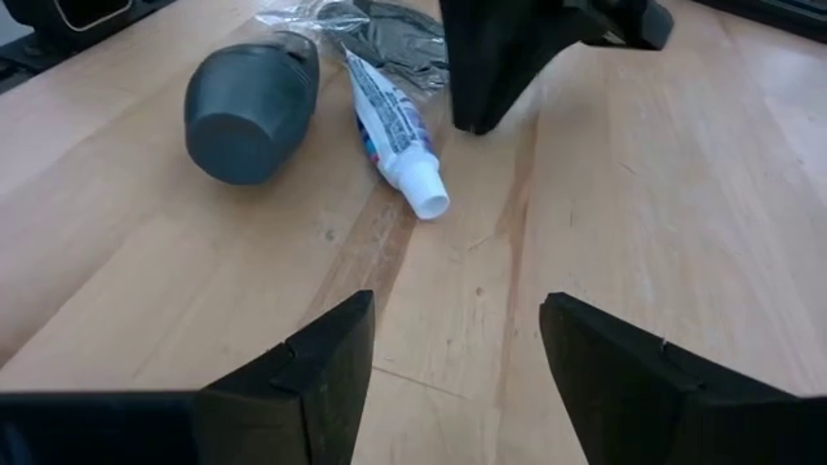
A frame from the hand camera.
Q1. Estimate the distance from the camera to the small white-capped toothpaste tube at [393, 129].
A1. 18.3 cm

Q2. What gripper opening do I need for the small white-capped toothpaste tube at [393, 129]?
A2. 2.6 cm

